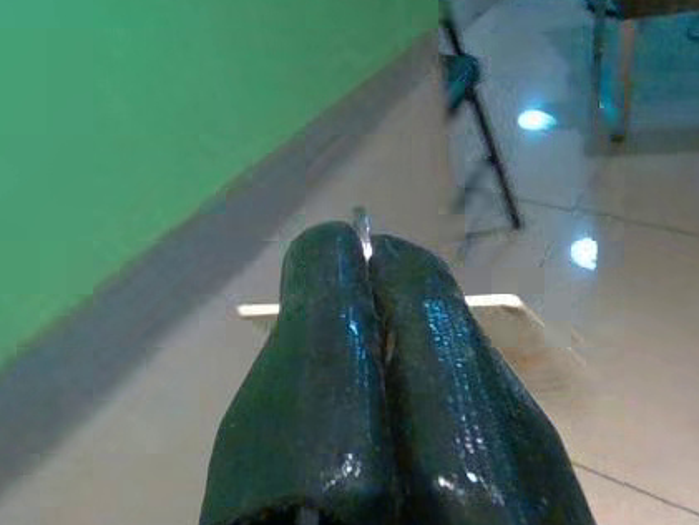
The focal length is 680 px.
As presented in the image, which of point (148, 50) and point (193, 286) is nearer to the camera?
point (148, 50)

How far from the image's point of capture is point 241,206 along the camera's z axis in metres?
0.49

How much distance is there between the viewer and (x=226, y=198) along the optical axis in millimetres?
477

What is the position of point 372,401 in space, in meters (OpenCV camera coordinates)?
(0.002, 0.013, 0.063)

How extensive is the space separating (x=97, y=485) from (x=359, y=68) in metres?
0.38

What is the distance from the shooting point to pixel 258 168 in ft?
1.63

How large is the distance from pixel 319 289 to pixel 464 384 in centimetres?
2.0

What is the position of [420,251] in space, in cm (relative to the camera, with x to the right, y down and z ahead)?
(0.9, -0.2, 8.9)

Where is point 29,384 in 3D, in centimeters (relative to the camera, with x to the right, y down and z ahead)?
(-18.1, 6.9, 37.7)

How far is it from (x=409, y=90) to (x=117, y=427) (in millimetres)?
421

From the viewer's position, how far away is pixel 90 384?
41.5cm

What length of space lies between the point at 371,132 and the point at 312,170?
0.10 meters

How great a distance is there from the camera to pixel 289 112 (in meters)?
0.51

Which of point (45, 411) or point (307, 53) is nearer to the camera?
point (45, 411)

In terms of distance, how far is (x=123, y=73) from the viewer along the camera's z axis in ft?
1.21

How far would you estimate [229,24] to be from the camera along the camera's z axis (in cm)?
43.1

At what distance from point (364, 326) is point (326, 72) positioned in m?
0.49

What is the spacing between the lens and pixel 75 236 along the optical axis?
1.214 feet

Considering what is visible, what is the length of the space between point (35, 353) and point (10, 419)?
0.126 feet

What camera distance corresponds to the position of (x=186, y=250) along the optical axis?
1.495ft
